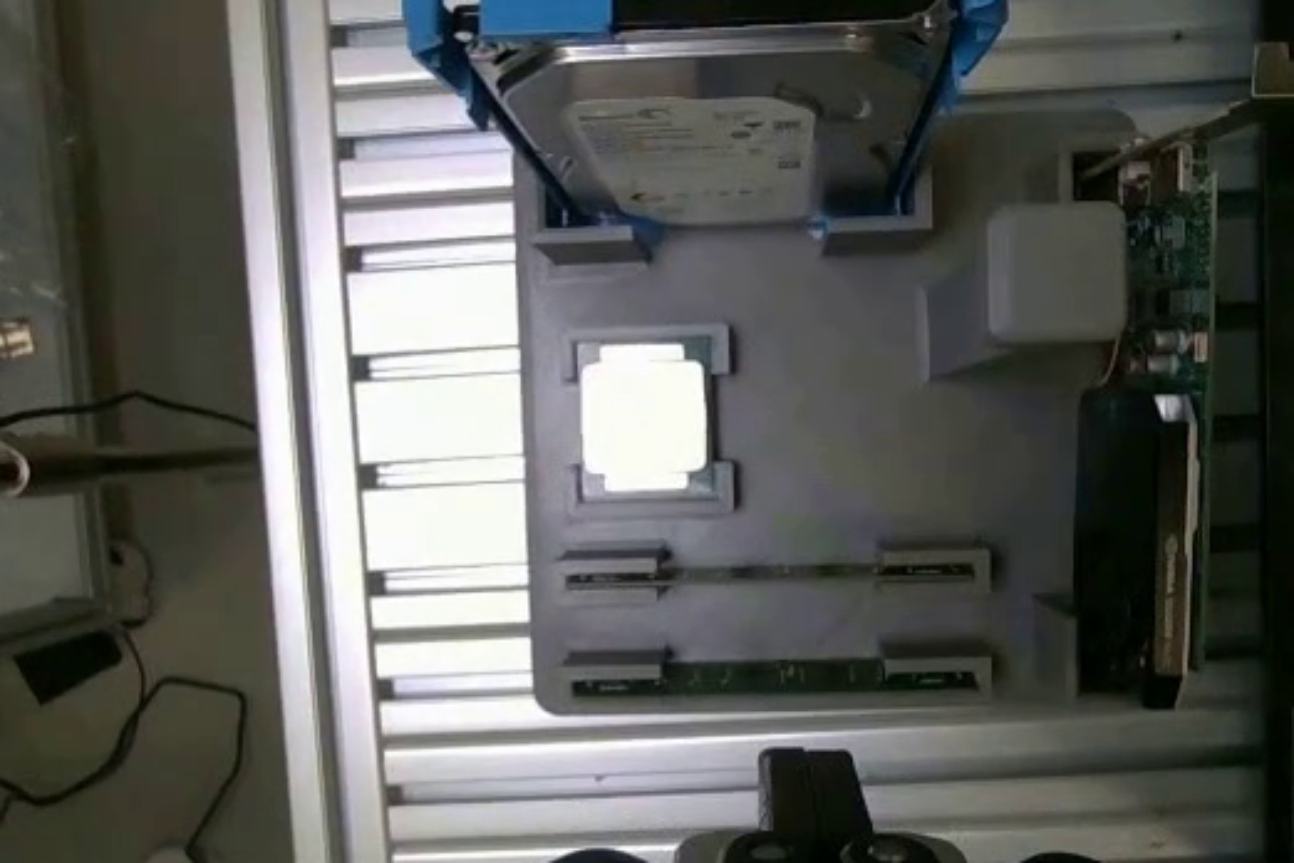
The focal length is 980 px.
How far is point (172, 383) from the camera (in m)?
1.184
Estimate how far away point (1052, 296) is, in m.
0.203
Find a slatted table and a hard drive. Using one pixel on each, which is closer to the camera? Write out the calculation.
Slatted table: at (440, 799), depth ≈ 36.7 cm
Hard drive: at (697, 127), depth ≈ 24.0 cm
Depths: 24.0 < 36.7
Closer: hard drive
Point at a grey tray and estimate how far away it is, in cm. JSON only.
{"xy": [858, 477], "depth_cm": 34.4}
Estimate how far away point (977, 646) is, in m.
0.343
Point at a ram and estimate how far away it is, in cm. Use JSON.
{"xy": [772, 678], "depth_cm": 34.2}
